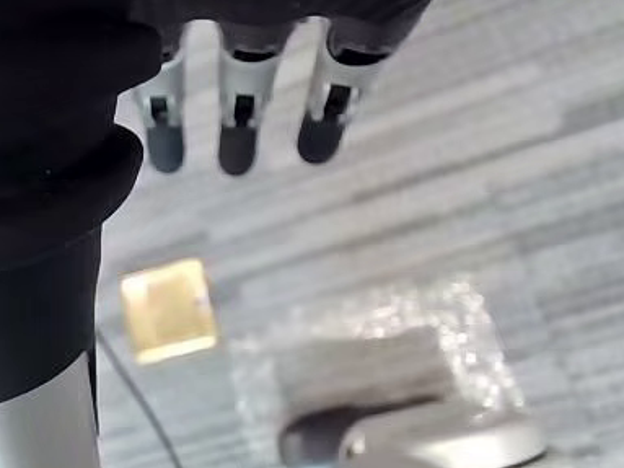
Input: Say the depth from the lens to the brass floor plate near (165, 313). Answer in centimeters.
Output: About 63.8 cm
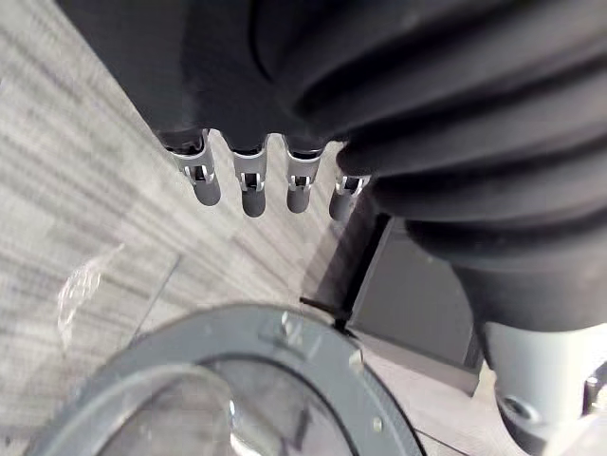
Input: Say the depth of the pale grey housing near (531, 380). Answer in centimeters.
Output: About 10.8 cm
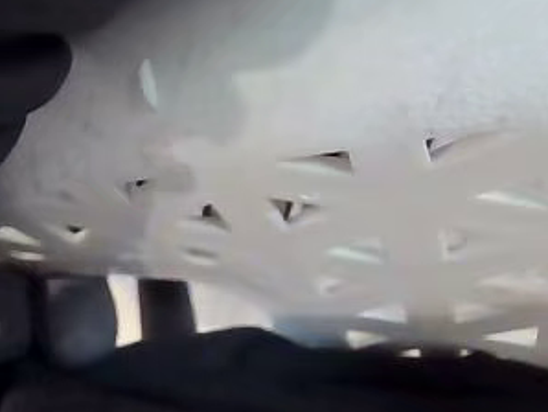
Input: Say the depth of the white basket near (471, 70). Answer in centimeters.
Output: About 5.4 cm
